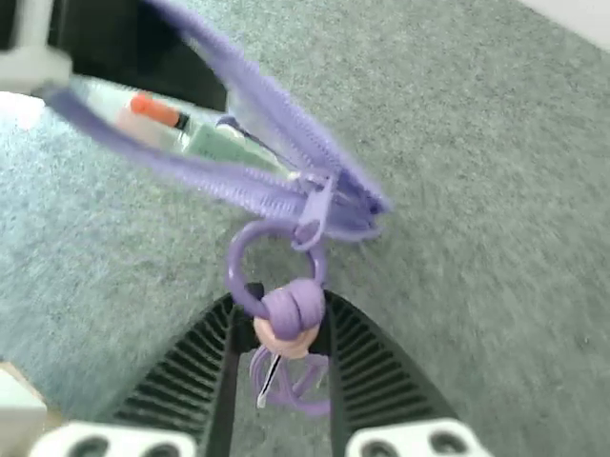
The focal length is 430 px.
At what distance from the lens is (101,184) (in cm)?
33.7

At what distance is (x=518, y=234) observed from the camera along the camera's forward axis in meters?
0.313

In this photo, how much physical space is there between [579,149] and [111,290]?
0.364 m

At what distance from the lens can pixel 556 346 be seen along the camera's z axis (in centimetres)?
28.2

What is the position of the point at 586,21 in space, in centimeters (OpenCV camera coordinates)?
(24.6, -17.3, 36.9)

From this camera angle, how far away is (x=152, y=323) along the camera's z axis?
0.291 metres

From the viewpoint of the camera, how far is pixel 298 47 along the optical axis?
38.1 cm

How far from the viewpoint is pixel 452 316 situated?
291 mm

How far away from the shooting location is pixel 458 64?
36.8 cm

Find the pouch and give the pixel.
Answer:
(238,166)

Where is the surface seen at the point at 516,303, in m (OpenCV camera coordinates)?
(0.146, 0.054, 0.294)

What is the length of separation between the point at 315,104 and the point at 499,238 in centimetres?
17.6

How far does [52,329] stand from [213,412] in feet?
0.839

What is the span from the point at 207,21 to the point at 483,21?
247mm

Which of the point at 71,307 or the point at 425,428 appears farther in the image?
the point at 71,307

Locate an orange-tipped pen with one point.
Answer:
[158,110]

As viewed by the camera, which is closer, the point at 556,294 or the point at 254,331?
the point at 254,331

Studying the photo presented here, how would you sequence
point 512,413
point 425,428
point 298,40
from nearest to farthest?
point 425,428
point 512,413
point 298,40

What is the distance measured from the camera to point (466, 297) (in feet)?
0.970

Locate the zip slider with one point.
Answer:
(314, 196)
